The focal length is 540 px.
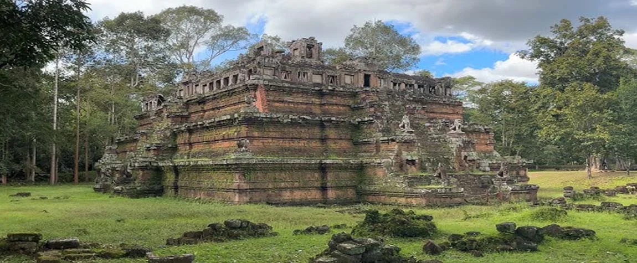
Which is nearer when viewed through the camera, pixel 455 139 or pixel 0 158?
pixel 455 139

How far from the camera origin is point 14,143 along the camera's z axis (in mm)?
52719

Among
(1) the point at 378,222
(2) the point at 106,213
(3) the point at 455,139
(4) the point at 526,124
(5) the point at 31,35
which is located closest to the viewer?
(5) the point at 31,35

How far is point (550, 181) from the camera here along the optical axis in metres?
46.9

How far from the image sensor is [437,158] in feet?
93.0

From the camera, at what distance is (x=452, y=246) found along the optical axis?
12.7 metres

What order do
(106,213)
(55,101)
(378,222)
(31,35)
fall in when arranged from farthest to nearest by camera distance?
(55,101), (106,213), (378,222), (31,35)

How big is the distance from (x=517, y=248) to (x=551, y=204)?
12899 millimetres

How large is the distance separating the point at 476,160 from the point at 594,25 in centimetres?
3082

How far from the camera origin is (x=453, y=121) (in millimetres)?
30812

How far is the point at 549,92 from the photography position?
50156mm

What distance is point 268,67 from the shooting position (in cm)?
2839

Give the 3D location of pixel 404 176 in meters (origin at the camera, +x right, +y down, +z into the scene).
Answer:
(4.09, 2.13, 25.41)

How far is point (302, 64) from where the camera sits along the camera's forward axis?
30.0 meters

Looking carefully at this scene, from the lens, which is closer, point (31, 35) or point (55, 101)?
point (31, 35)

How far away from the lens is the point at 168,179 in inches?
1228

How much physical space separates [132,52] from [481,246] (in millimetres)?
57401

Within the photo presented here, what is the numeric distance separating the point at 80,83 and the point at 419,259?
49.3 metres

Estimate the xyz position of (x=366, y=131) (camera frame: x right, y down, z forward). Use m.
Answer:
(2.57, 0.00, 28.42)

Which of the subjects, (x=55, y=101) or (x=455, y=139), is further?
(x=55, y=101)

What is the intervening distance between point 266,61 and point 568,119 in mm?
28818

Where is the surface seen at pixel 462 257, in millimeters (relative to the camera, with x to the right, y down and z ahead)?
(3143, 2750, 11703)

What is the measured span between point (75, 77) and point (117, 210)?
38.8 m
